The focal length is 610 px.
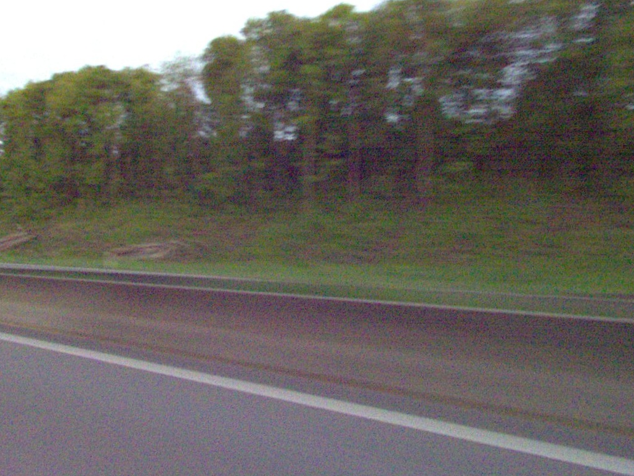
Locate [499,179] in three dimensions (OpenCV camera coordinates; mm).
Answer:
(18332, -5855, 64930)

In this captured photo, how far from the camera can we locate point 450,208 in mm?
61048

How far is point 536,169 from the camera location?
65.7 meters

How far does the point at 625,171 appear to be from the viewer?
184 feet

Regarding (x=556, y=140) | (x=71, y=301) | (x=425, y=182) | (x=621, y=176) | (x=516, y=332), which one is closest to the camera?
(x=516, y=332)

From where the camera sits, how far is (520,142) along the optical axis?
71.3m

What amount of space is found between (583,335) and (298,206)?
67072mm

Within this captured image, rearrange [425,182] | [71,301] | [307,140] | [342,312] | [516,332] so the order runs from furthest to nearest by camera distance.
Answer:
[307,140], [425,182], [71,301], [342,312], [516,332]

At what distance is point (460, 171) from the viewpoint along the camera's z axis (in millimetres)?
57694

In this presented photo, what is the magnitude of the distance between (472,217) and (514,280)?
29787 mm

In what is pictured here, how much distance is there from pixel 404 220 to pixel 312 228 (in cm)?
884

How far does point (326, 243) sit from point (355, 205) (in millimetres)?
7646

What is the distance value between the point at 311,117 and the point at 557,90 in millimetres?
23890

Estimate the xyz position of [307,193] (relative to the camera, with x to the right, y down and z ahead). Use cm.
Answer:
(-108, -479, 6758)

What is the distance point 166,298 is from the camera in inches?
307

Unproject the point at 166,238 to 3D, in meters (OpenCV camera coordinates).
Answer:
(-18.07, 0.12, 72.09)

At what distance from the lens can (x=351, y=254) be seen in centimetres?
5556

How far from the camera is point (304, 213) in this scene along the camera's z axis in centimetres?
6921

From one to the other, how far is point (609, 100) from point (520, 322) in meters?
57.7

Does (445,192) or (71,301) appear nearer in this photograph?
(71,301)

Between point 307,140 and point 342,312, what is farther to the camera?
point 307,140

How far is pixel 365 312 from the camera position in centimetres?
616

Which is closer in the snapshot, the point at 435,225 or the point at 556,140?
the point at 435,225
